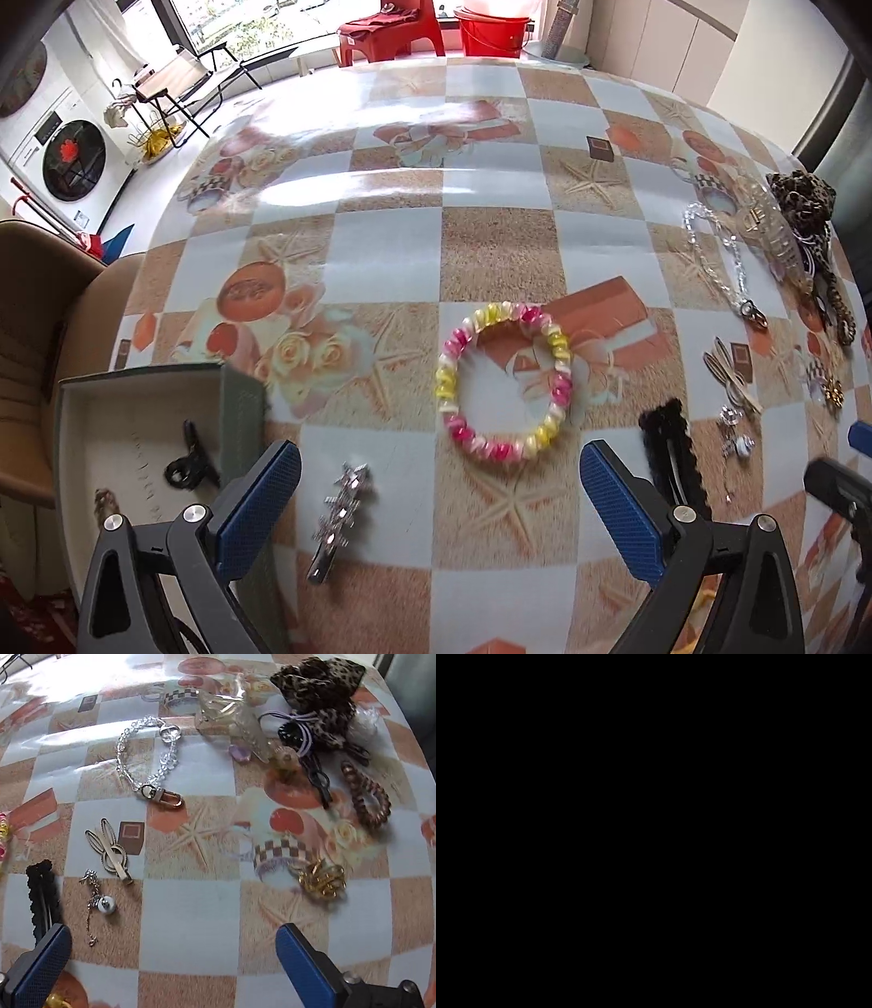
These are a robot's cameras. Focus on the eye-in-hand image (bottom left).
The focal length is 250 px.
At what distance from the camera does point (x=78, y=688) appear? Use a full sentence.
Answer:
Measured from the camera, point (x=78, y=688) is 9.2 in away.
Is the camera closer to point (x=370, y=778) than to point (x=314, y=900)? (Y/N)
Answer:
N.
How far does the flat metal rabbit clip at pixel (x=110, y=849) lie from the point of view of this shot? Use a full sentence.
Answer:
The depth of the flat metal rabbit clip at pixel (x=110, y=849) is 6.5 in.
